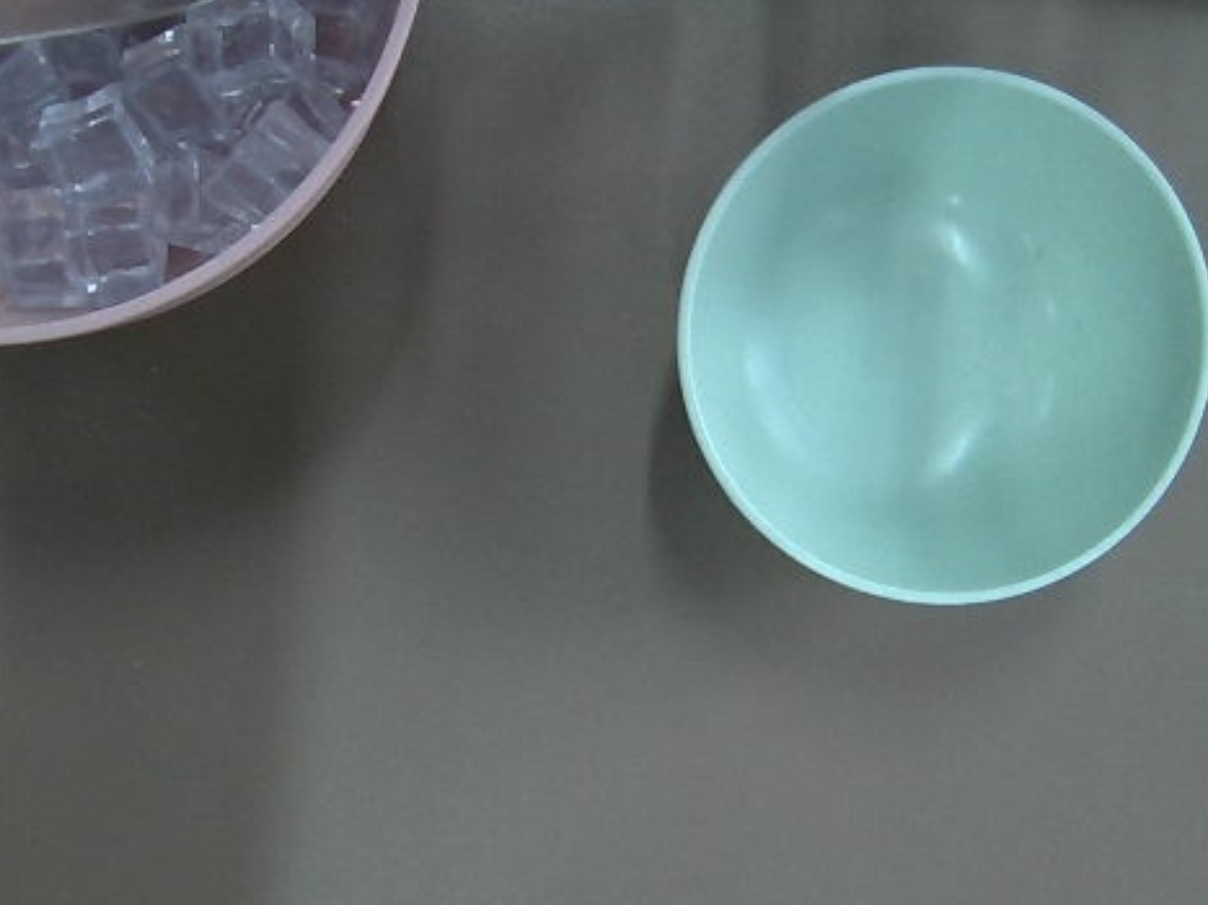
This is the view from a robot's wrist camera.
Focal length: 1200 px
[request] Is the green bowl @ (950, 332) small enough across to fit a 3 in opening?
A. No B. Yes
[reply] A. No
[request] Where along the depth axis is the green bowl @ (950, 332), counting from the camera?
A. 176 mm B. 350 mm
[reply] B. 350 mm
